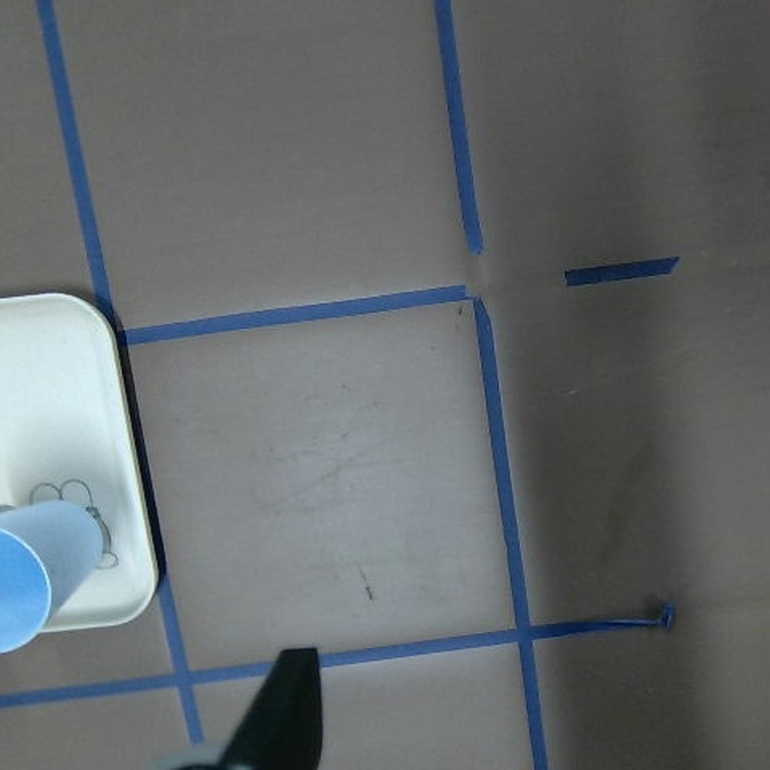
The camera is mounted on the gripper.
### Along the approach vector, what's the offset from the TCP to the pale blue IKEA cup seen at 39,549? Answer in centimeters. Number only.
25.5

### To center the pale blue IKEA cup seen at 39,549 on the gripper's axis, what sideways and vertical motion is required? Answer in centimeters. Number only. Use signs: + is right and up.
-27.1, -6.1

